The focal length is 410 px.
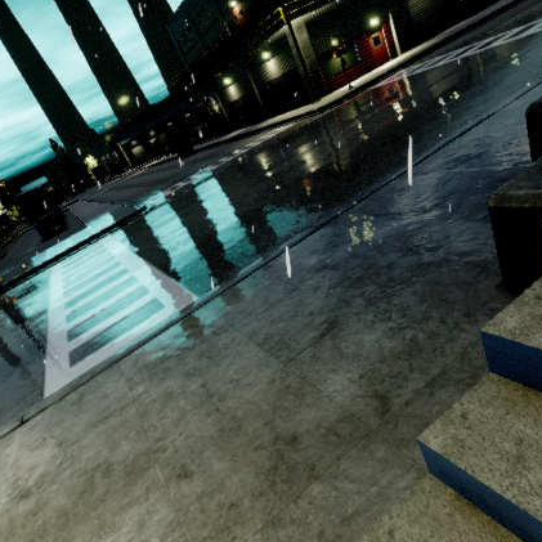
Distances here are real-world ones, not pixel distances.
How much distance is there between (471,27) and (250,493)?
109 feet

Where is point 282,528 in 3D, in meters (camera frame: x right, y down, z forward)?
(0.07, 1.53, 2.29)

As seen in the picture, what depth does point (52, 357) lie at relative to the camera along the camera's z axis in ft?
25.6

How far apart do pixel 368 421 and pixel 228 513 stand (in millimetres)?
1121

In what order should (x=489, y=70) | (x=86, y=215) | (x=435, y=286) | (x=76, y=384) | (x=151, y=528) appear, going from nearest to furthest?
(x=151, y=528)
(x=435, y=286)
(x=76, y=384)
(x=489, y=70)
(x=86, y=215)

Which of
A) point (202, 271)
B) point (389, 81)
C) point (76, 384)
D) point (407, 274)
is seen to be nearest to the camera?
point (407, 274)

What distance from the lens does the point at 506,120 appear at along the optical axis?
7335 mm

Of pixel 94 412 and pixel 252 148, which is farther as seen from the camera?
pixel 252 148

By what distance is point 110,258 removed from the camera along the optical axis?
1425cm

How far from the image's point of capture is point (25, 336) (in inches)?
397

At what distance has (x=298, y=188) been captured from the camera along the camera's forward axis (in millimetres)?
10968

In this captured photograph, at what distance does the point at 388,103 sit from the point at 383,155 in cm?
776

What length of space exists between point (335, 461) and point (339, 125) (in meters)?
16.6

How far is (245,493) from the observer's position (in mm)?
2643

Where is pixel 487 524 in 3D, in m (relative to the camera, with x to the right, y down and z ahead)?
(0.86, 1.01, 1.52)

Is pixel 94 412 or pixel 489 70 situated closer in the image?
pixel 94 412

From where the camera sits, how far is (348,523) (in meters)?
2.15

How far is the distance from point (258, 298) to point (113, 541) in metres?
3.19

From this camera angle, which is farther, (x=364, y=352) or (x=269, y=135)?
(x=269, y=135)

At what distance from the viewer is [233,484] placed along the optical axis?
2.76 meters

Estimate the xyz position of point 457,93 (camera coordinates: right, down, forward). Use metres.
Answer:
(5.45, -5.11, 12.55)

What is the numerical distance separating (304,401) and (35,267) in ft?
62.3

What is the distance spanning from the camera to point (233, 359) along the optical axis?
427 cm
